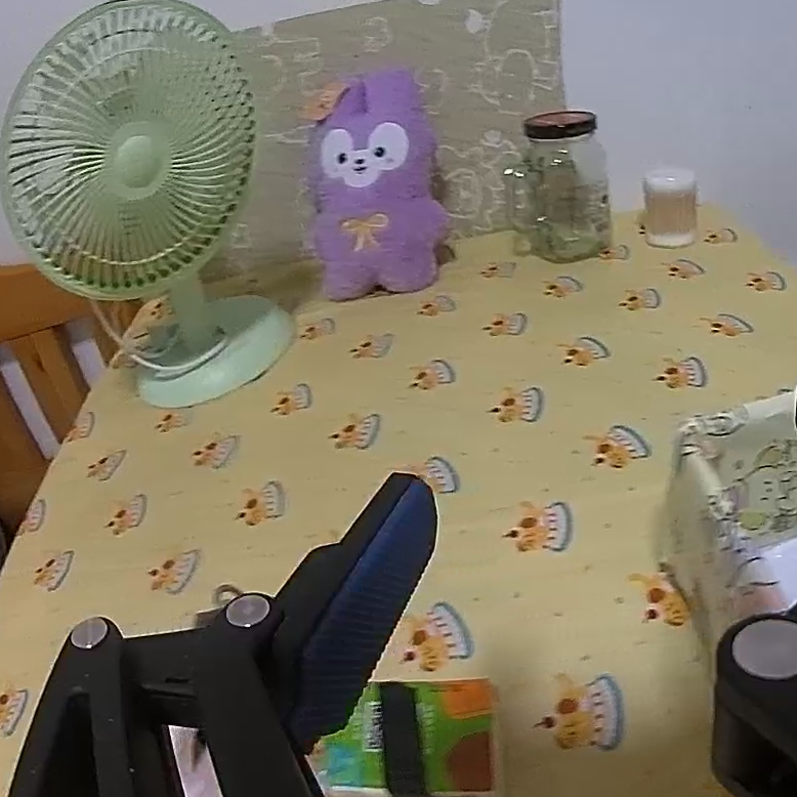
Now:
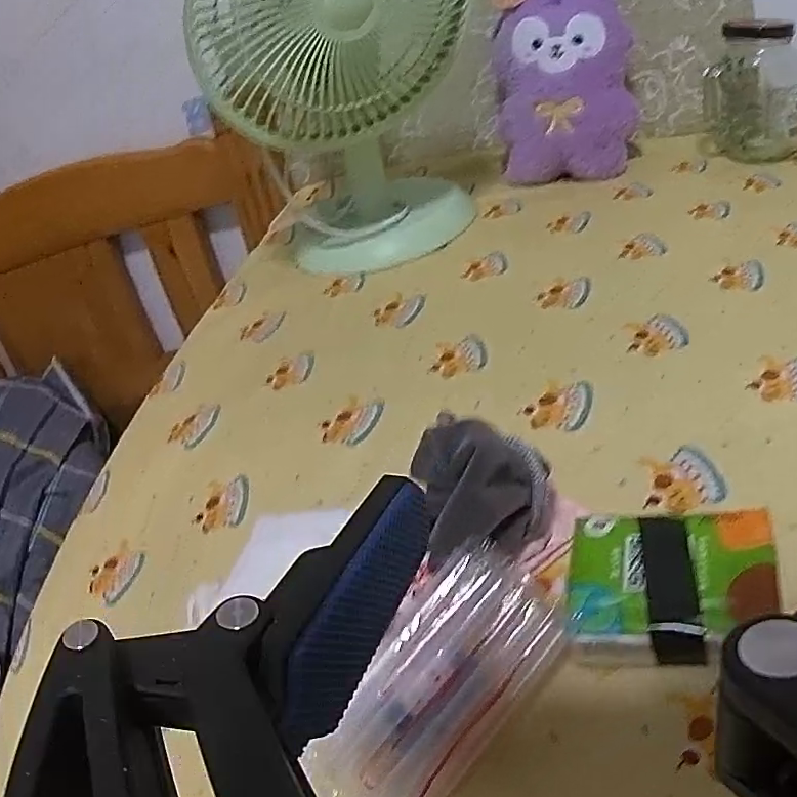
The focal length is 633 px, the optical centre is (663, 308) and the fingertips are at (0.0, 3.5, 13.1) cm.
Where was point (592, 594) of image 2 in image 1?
[339, 753]
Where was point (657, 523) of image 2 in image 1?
[394, 691]
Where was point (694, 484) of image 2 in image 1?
[444, 641]
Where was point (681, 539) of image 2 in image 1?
[411, 706]
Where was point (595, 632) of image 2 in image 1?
[343, 784]
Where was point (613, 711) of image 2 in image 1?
out of view
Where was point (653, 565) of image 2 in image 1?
[388, 730]
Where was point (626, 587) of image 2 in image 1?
[366, 748]
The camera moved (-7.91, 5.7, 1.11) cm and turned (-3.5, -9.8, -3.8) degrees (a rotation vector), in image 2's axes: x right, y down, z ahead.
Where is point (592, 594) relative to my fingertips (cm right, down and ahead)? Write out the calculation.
Match in image 1: (339, 753)
Lens distortion: too large to triangulate
Depth ≈ 19.3 cm
Right of the camera ≈ -2.3 cm
Down from the camera ≈ 9.5 cm
From the fingertips = (right, down, depth) − fingertips = (-2.3, 9.5, 19.3) − (0.0, 3.5, 13.1) = (-2.3, 6.0, 6.2) cm
If I closed now, would that point be between the fingertips? no
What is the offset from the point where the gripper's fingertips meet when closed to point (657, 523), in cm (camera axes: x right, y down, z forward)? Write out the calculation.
Match in image 1: (394, 691)
Lens distortion: too large to triangulate
Depth ≈ 21.7 cm
Right of the camera ≈ -0.2 cm
Down from the camera ≈ 7.7 cm
From the fingertips = (right, down, depth) − fingertips = (-0.2, 7.7, 21.7) − (0.0, 3.5, 13.1) = (-0.2, 4.2, 8.6) cm
If I closed now, would that point be between the fingertips? no
